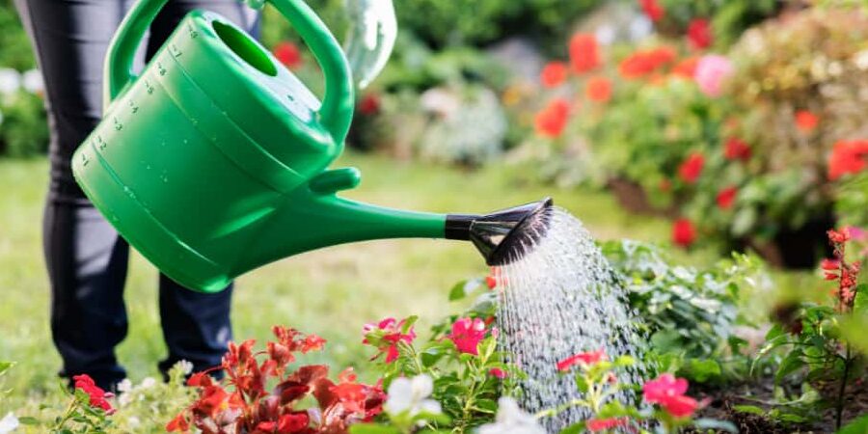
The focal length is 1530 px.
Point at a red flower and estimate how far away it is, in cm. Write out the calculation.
Pixel: (670, 395)
Edges: (646, 382), (695, 410)
Size in the image = √((695 - 646)² + (410 - 382)²) = 56 px
Physical size ≈ 5.9 cm
Depth = focal length · physical size / size in the image = 1530 · 5.9 / 56 = 161.2 cm
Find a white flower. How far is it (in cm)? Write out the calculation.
Pixel: (412, 396)
Edges: (386, 400), (430, 394)
Size in the image = √((430 - 386)² + (400 - 394)²) = 44 px
Physical size ≈ 4.7 cm
Depth = focal length · physical size / size in the image = 1530 · 4.7 / 44 = 163.4 cm
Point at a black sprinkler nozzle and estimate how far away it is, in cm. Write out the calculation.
Pixel: (502, 230)
Edges: (447, 237), (549, 223)
Size in the image = √((549 - 447)² + (237 - 223)²) = 103 px
Physical size ≈ 12.6 cm
Depth = focal length · physical size / size in the image = 1530 · 12.6 / 103 = 187.2 cm
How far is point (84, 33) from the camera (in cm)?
226.0
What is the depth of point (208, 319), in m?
2.510
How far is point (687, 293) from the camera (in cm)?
234.2
